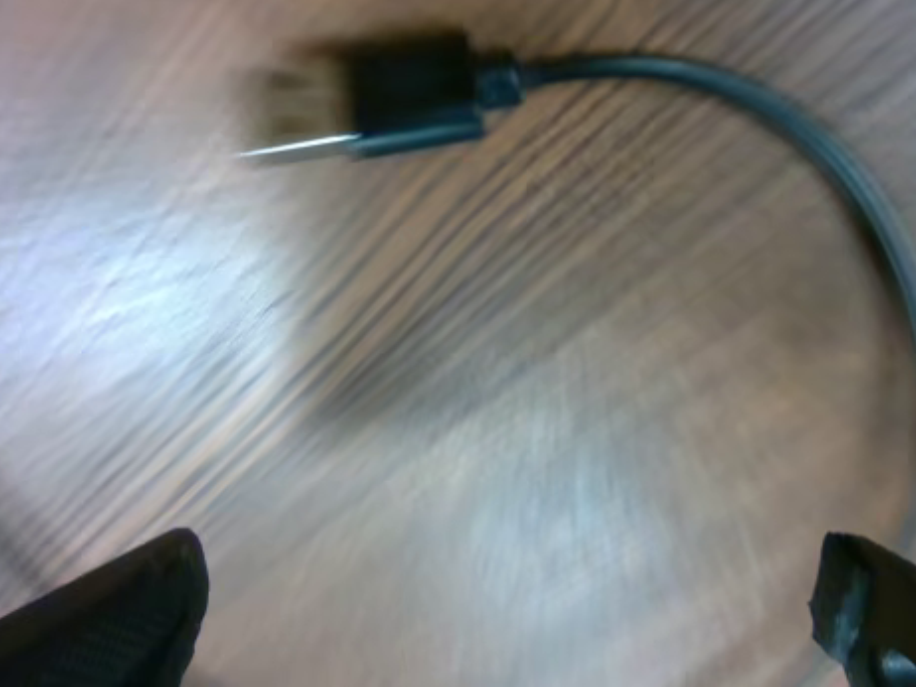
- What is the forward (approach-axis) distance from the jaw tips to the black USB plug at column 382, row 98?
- 2.2 cm
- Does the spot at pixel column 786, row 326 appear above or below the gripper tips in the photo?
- Above
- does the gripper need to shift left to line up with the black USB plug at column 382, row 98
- Yes
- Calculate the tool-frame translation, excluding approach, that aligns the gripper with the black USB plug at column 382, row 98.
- Left: 1.9 cm / up: 6.3 cm
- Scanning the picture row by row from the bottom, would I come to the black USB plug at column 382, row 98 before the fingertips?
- No
